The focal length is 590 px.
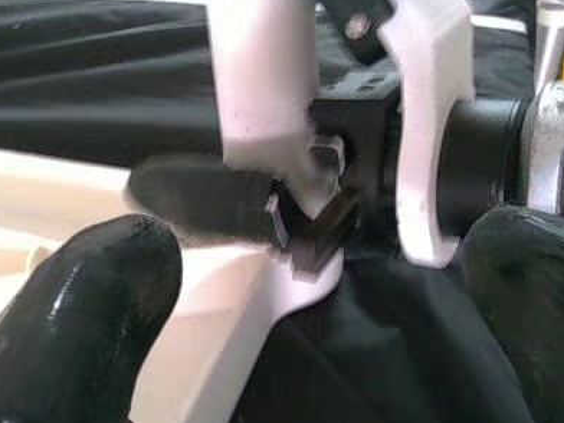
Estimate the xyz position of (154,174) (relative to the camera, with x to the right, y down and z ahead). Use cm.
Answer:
(-4.3, -1.3, 19.5)

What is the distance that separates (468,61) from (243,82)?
0.224 ft

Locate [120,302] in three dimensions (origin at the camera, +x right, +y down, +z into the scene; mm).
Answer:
(-21, 12, 74)

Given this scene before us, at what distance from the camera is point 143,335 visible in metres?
0.081

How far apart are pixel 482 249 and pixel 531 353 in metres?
0.020

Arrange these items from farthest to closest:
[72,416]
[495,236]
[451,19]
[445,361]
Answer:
[445,361]
[451,19]
[495,236]
[72,416]

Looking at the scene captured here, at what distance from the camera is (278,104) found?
184 mm

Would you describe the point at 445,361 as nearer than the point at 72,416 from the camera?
No

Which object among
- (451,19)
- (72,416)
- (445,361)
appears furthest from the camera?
(445,361)

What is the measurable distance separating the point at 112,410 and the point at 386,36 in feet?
0.401

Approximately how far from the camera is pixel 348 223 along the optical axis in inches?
7.44

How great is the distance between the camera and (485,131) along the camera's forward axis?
16.3 cm

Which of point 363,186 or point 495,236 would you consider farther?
point 363,186

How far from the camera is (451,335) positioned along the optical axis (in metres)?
0.234

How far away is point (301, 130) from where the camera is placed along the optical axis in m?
0.190

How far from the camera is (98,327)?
6.8cm

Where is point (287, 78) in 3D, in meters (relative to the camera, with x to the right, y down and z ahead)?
(0.002, -0.041, 0.180)

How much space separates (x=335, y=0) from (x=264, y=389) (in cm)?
13.8

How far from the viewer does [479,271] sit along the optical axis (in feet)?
0.316

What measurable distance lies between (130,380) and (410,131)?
0.372 feet

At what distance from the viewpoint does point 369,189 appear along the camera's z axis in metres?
0.184

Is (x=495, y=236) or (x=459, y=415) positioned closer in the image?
(x=495, y=236)

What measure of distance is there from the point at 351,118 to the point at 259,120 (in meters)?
0.029
